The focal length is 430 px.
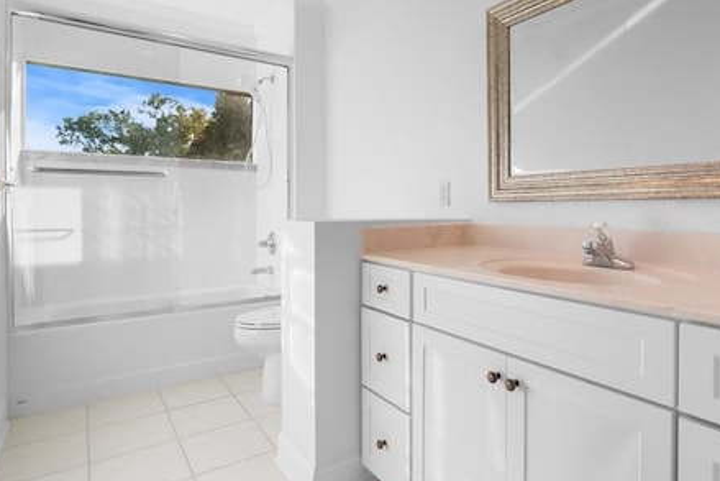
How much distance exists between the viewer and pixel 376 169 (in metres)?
2.39

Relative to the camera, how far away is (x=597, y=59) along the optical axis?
1.33 metres

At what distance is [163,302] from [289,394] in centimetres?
146

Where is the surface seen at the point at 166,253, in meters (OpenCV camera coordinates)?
(-1.23, 0.07, 2.95)

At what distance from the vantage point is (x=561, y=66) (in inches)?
56.8

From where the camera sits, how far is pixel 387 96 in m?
2.27

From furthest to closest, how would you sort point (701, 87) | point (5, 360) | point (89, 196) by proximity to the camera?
1. point (89, 196)
2. point (5, 360)
3. point (701, 87)

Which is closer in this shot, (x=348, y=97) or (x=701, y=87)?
(x=701, y=87)

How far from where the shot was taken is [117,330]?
2.50 m

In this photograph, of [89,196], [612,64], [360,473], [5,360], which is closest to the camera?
[612,64]

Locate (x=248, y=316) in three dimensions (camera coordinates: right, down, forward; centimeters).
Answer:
(-57, 39, 240)

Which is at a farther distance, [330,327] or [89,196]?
[89,196]

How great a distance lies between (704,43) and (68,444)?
273 centimetres

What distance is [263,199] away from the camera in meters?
3.18

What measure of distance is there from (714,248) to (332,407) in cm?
127

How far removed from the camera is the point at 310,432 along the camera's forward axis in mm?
1575

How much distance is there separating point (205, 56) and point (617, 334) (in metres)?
2.93

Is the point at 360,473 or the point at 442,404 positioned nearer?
the point at 442,404

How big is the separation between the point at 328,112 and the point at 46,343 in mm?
1948

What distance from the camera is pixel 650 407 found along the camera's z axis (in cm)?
76

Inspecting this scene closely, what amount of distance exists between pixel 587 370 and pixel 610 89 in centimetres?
94

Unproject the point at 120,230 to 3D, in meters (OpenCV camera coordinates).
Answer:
(-1.46, -0.08, 2.83)

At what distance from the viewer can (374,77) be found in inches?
93.0
